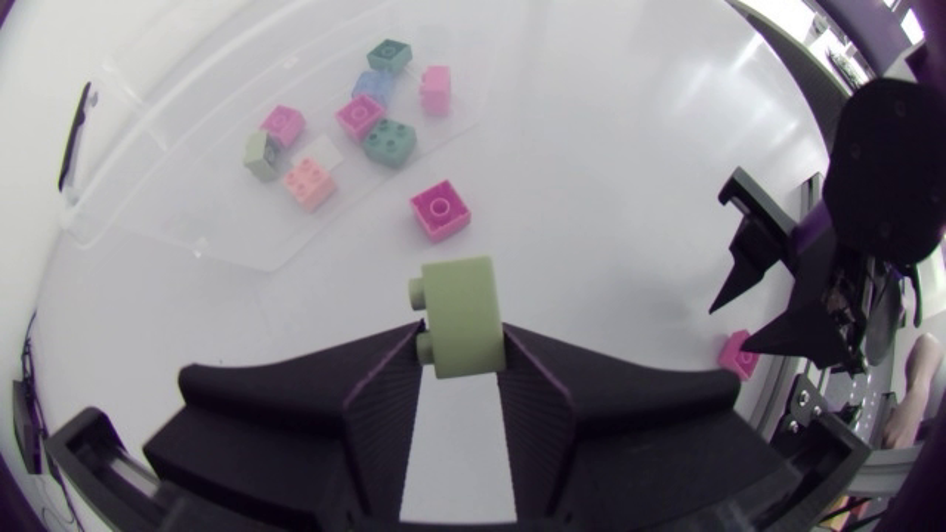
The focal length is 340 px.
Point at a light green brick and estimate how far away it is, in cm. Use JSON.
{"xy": [461, 314], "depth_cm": 9.1}
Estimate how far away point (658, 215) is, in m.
0.249
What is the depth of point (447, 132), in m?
0.276
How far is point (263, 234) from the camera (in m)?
0.246
